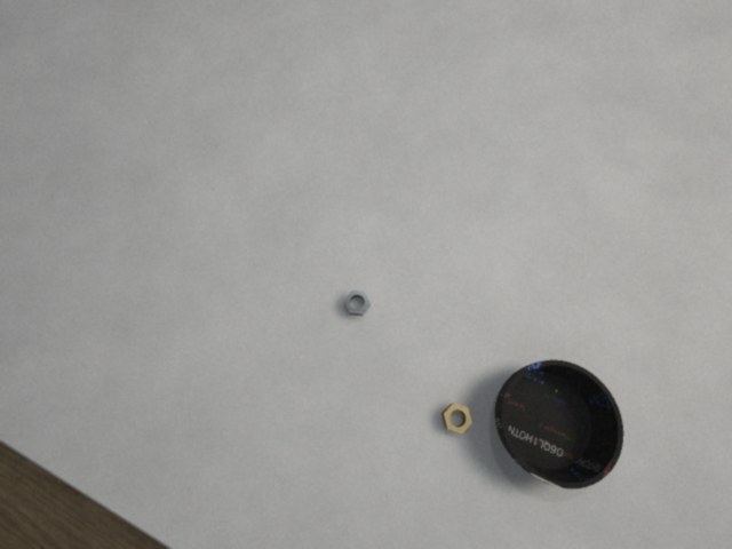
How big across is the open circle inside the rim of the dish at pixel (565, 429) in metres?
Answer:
0.06
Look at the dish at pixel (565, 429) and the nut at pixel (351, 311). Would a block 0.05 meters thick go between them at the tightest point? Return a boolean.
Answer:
True
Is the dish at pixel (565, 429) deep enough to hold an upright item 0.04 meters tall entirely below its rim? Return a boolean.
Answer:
False
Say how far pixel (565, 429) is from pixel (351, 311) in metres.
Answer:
0.16
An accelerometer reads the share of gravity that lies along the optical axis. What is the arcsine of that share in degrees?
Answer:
73
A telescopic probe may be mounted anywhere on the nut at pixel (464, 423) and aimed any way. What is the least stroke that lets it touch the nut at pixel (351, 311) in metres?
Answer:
0.08
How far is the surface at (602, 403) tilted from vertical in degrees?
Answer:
5
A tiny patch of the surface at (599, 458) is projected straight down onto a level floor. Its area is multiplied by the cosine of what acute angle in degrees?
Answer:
84
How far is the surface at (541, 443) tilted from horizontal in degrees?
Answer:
0
